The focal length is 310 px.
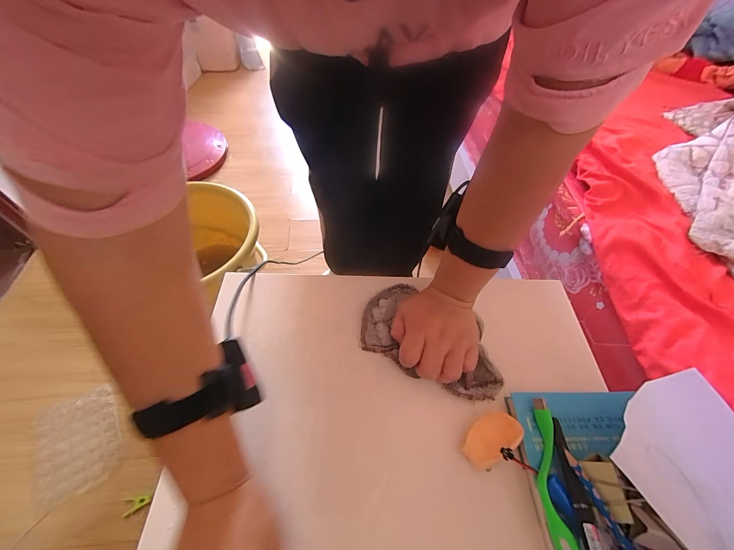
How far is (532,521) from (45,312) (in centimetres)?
128.2

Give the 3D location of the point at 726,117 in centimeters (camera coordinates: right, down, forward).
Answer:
(80.1, -35.1, 69.0)

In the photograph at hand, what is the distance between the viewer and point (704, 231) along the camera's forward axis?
517 millimetres

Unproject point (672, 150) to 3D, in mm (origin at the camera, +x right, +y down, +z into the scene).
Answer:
(645, -262, 654)

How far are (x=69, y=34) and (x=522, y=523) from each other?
0.47 metres

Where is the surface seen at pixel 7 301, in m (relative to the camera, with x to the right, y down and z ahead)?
(-1.049, 0.077, 0.904)

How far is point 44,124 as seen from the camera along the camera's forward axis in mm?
148

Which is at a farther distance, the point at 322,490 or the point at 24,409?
the point at 24,409

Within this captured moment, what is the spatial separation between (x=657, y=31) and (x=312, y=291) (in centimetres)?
41.0

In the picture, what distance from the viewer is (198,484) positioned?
0.812 feet

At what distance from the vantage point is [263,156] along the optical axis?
1.24m

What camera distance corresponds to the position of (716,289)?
46.5 cm

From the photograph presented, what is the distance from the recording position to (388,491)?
0.31 metres

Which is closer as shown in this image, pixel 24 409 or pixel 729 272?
pixel 729 272

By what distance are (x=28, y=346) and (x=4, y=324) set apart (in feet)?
0.30

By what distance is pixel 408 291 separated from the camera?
43.3cm

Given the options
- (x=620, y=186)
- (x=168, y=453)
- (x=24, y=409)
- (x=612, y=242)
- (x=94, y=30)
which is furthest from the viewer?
(x=24, y=409)

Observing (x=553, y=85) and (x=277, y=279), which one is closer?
(x=553, y=85)

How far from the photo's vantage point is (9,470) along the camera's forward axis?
27.84 inches

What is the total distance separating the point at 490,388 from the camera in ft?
1.16

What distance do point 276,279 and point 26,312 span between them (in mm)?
975

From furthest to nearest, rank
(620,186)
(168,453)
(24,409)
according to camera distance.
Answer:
(24,409) > (620,186) > (168,453)

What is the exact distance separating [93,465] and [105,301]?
0.78 m
